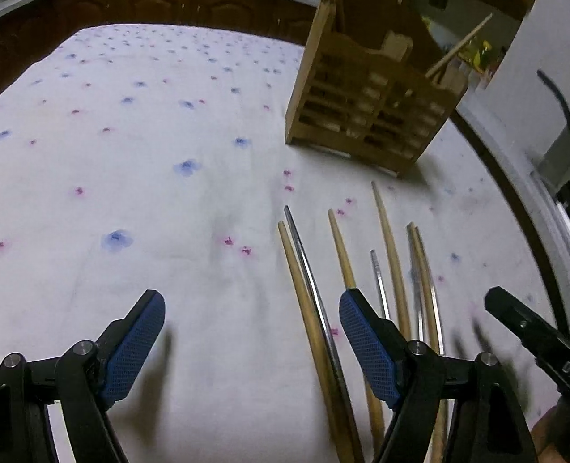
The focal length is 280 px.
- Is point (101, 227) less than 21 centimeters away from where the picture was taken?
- Yes.
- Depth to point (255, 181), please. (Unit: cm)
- 21.2 centimeters.
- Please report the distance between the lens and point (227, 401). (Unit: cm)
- 12.1 centimeters.
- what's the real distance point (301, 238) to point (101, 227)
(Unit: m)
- 0.136 meters.
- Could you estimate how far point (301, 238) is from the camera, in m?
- 0.196 meters.
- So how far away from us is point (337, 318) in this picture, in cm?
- 16.9 centimeters.
